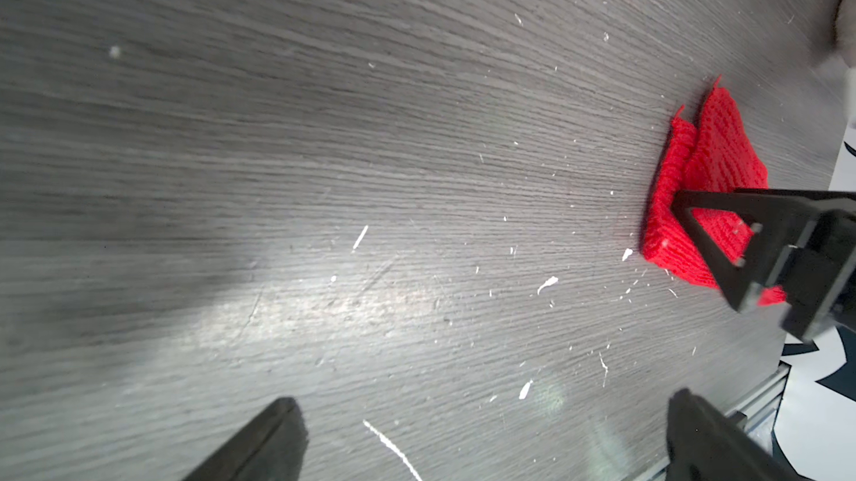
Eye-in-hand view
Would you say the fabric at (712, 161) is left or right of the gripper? right
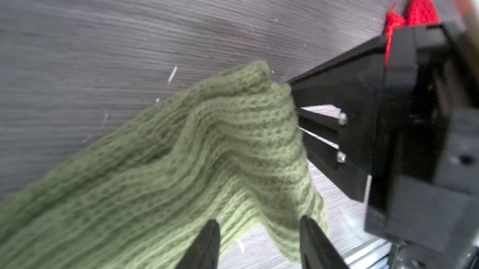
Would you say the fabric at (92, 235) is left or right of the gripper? left
